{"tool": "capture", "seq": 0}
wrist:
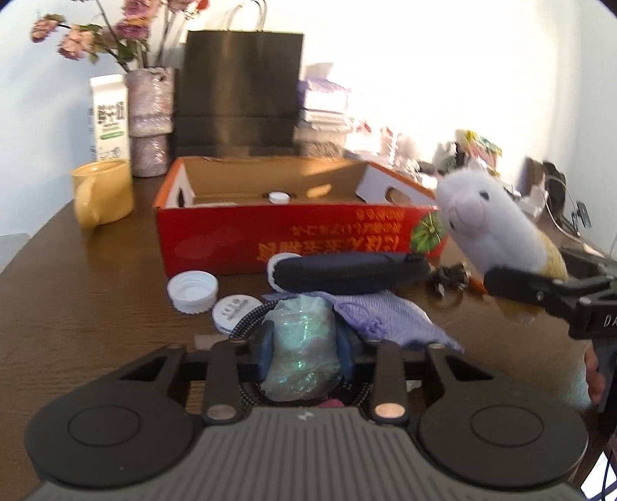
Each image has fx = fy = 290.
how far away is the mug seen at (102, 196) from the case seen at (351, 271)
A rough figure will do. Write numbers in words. Thirty-four centimetres.
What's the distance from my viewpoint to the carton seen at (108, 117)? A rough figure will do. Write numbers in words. Forty-one centimetres.
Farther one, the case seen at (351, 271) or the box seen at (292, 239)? The box.
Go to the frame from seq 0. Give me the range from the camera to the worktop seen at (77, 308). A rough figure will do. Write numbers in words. Nineteen centimetres.
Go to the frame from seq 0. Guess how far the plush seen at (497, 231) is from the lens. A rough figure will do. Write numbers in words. Fourteen centimetres.
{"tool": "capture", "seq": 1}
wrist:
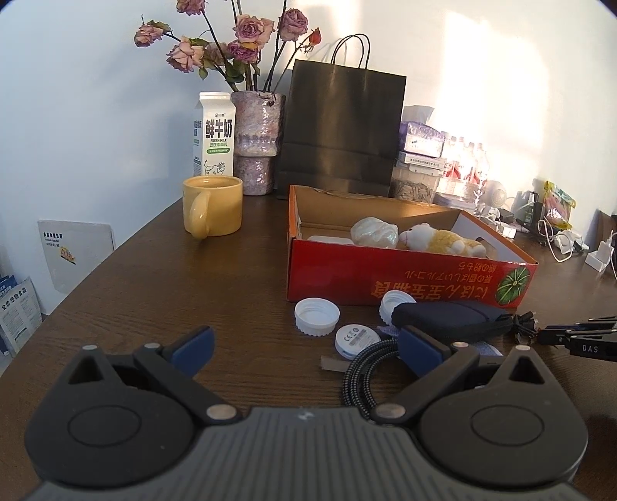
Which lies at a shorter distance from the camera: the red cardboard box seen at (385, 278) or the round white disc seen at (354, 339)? The round white disc.
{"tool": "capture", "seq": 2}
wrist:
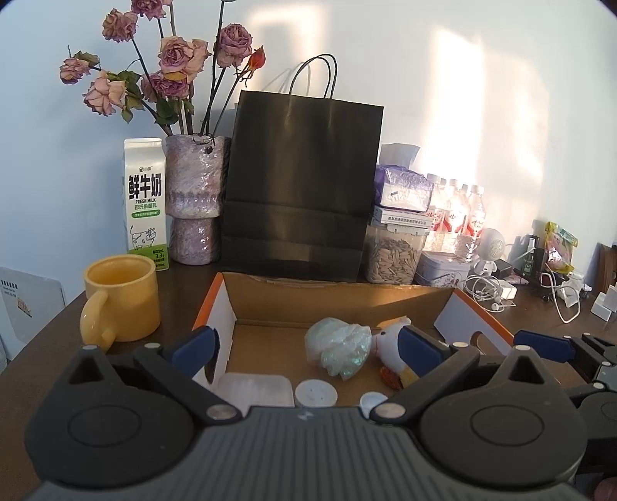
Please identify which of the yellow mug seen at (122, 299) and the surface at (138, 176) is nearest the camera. The yellow mug seen at (122, 299).
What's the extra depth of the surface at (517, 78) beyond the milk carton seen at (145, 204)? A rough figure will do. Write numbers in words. Nine centimetres.
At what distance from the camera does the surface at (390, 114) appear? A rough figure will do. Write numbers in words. Fifty-five centimetres.
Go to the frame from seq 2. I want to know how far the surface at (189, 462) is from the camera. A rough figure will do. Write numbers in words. Four centimetres.
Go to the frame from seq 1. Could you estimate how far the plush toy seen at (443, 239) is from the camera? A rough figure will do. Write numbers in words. Thirty-seven centimetres.
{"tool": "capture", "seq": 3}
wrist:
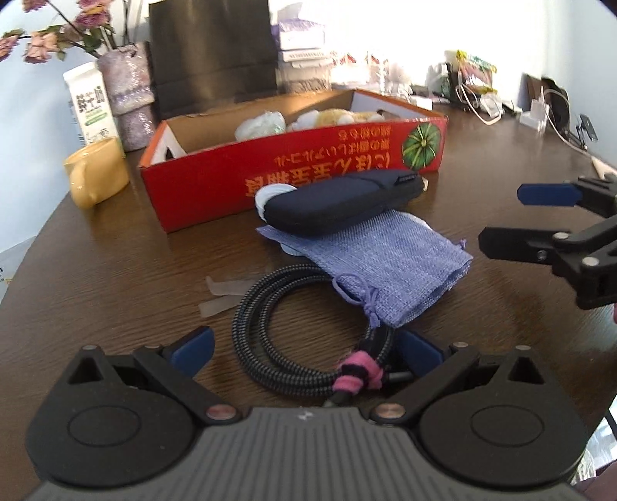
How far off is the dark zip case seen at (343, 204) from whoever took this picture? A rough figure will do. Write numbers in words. Eighteen centimetres.
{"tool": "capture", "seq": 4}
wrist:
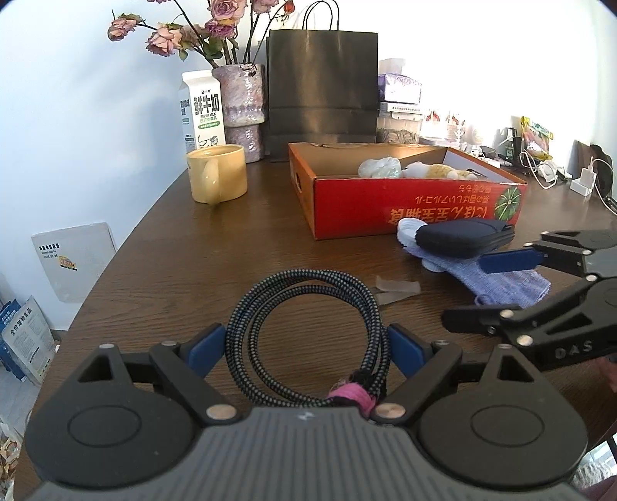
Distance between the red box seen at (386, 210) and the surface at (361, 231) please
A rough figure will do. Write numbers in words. Four centimetres.
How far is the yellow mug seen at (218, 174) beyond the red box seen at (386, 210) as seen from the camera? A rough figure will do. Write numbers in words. Six centimetres.
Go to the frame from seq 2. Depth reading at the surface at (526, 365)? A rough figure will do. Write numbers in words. Seven centimetres.
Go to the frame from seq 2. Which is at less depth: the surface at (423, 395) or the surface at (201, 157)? The surface at (423, 395).
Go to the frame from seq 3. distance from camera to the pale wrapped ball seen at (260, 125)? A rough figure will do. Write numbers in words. Thirty-four centimetres.
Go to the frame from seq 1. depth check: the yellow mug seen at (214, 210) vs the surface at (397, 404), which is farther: The yellow mug seen at (214, 210).
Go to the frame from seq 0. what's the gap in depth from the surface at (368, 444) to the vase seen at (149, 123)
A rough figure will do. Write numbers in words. Forty-three centimetres.
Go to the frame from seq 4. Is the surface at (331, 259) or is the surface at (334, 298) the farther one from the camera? The surface at (331, 259).
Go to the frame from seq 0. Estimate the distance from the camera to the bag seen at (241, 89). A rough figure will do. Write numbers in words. Fifty-one centimetres.
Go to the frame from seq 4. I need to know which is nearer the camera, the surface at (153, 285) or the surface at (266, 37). The surface at (153, 285).
